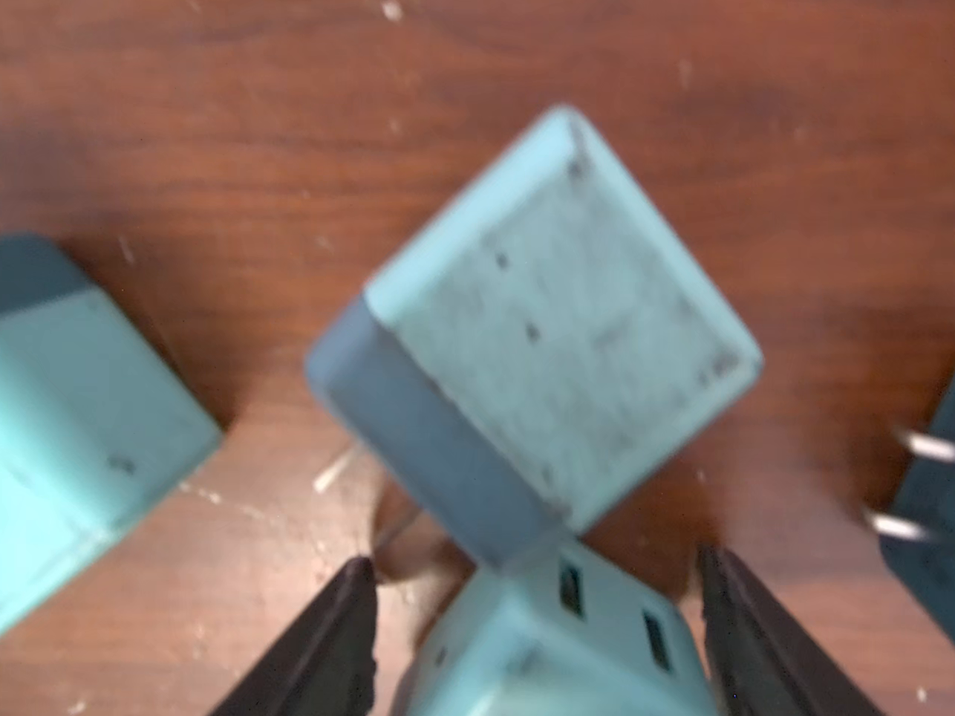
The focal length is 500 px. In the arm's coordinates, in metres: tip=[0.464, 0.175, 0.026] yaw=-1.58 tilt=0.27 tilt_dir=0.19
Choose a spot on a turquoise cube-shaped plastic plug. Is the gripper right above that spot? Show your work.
Turquoise cube-shaped plastic plug: pixel (558, 657)
Going straight down, the gripper lands at: (538, 591)
Offset right in the picture ≈ 0.003 m
Offset up in the picture ≈ 0.012 m, ignoring height (the point only appears below the landing spot because of the viewpoint)
Picture right, in the arm's axes = (cos(yaw), sin(yaw)) = (cos(-1.58), sin(-1.58)) = (-0.009, -1.000)
Picture up, in the arm's axes = (-sin(yaw), cos(yaw)) = (1.000, -0.009)
Move = offset right · picture right + offset up · picture up = 0.003 · (-0.009, -1.000) + 0.012 · (1.000, -0.009) = (0.012, -0.003) m
Target = tip + move = (0.464, 0.175) + (0.012, -0.003) = (0.476, 0.172) m
Length of the move = √(0.012² + (-0.003)²) = 0.012 m
Lined up (within 0.02 m)? 0.012 < 0.02, so yes
